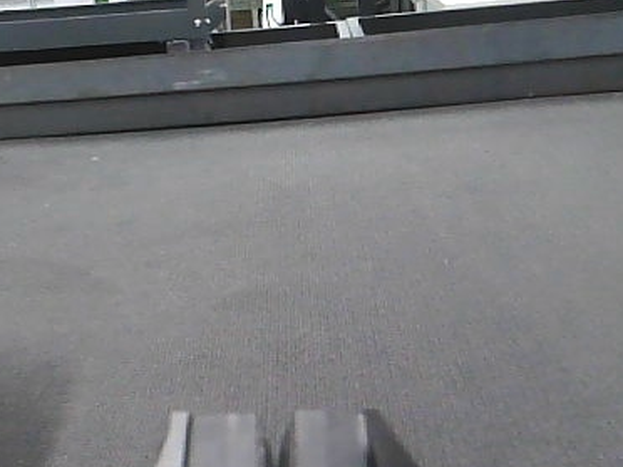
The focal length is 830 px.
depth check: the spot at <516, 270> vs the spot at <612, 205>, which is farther The spot at <612, 205>
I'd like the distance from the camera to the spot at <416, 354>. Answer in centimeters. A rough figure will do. Around 44 centimeters
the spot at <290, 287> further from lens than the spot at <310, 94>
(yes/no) No
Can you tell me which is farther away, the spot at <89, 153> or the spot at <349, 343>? The spot at <89, 153>
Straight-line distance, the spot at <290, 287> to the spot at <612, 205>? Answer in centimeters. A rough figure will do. Around 25 centimeters
